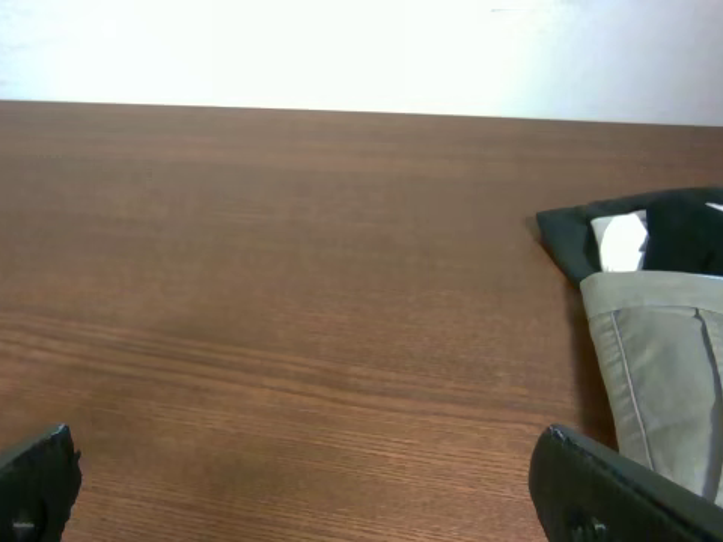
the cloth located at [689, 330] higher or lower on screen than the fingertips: Higher
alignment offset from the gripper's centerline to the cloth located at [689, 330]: Right: 21 centimetres and down: 7 centimetres
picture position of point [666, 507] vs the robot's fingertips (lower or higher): Lower
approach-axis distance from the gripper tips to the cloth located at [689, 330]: 16 centimetres
